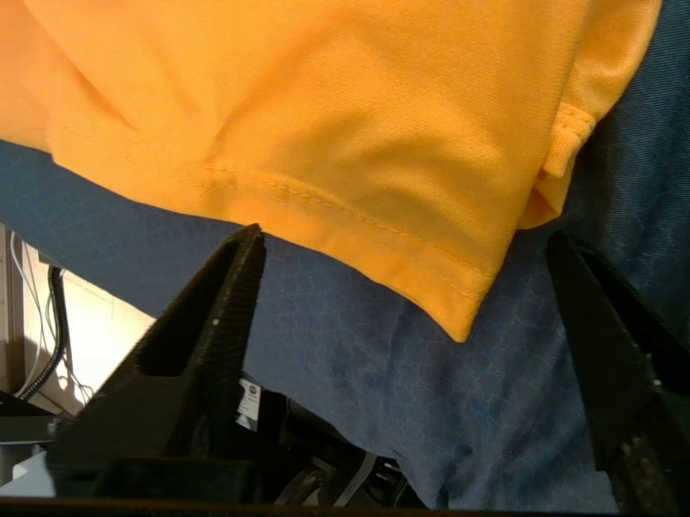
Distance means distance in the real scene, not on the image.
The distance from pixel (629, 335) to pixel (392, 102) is 2.8 inches.
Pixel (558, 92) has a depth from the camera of 3.5 inches.
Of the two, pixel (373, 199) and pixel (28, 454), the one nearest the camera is pixel (373, 199).
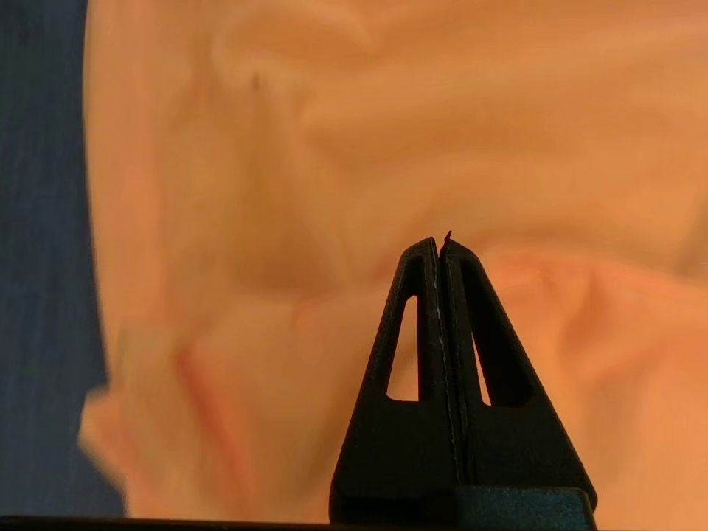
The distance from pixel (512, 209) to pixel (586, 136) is 1.6 inches.
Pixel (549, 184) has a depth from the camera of 6.4 inches.
